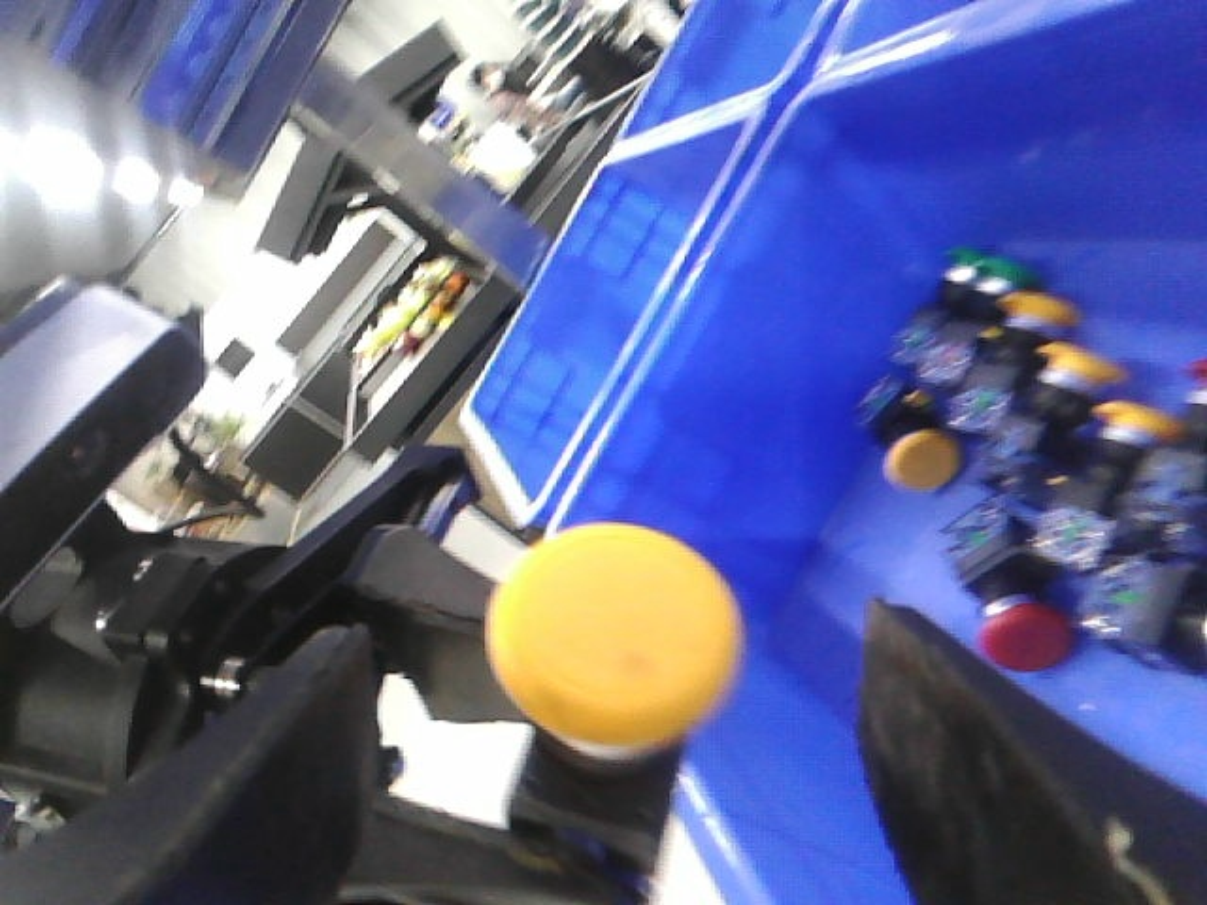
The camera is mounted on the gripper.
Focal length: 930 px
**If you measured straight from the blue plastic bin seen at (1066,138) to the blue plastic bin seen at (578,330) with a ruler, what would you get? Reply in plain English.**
The estimated distance from the blue plastic bin seen at (578,330) to the blue plastic bin seen at (1066,138) is 59.5 cm.

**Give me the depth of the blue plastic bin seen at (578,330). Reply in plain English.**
The scene depth at the blue plastic bin seen at (578,330) is 96.8 cm.

